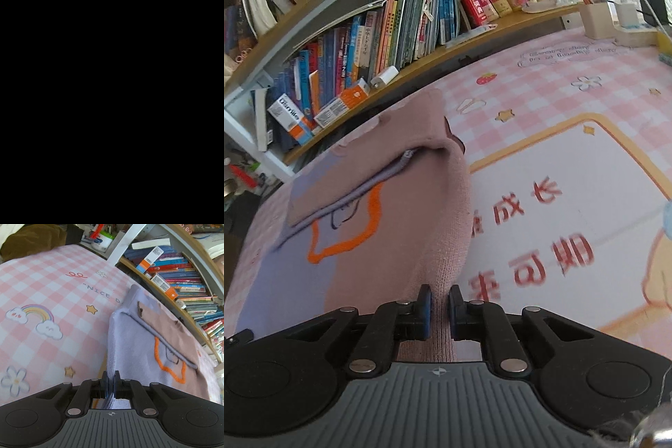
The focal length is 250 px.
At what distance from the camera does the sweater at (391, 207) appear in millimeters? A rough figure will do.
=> 243 millimeters.
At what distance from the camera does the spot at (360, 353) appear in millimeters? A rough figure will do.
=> 59 millimeters.
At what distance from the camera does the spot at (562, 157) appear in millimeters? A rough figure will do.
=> 217 millimeters.
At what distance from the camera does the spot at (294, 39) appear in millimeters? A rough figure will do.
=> 453 millimeters.
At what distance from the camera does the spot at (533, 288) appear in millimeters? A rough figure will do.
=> 168 millimeters.
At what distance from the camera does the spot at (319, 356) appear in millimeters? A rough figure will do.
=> 54 millimeters.
